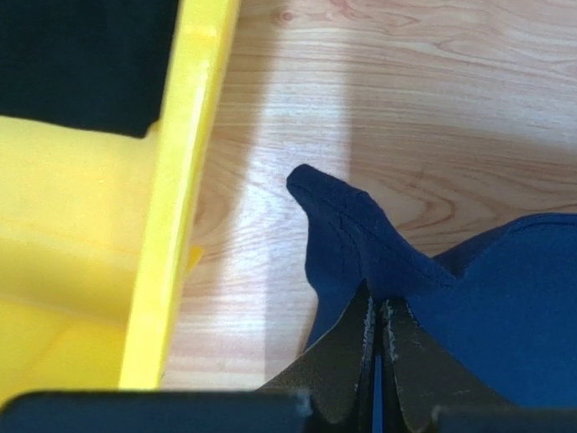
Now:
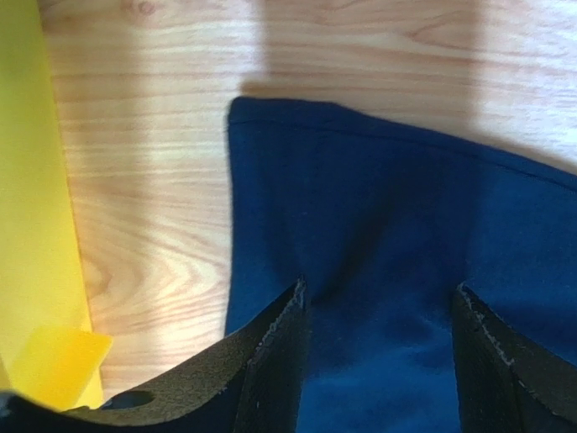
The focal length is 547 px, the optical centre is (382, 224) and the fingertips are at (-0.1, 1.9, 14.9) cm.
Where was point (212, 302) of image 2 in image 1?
[277, 233]
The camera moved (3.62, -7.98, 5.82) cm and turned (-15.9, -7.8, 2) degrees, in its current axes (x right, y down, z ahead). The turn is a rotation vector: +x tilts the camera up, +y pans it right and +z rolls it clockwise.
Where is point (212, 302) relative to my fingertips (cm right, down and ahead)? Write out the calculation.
Match in image 1: (277, 233)
Lens distortion: small
Corrected for the turn = (277, 233) rotated by (15.9, 7.8, -2) degrees = (349, 81)
Parallax in y = 81 − 302 = -221 px
Pixels from centre = 81 − 224 = -143 px
Depth = (focal length × move down − pixels from centre × move ahead) ÷ parallax = (547 × (-7.98) − (-143) × 5.82) ÷ (-221) = (-4365.06 − (-832.26)) ÷ (-221) = -3532.8 ÷ (-221) = 16.0 cm
Right of the camera = (x − centre x) × depth ÷ focal length = (212 − 382) × 16.0 ÷ 547 = -5.0 cm
Down from the camera = (y − centre y) × depth ÷ focal length = (302 − 224) × 16.0 ÷ 547 = 2.3 cm
From the fingertips = (right, down, depth) − fingertips = (-5.0, 2.3, 16.0) − (-0.1, 1.9, 14.9) = (-4.9, 0.4, 1.1) cm
Is that point where the fingertips would close? maybe
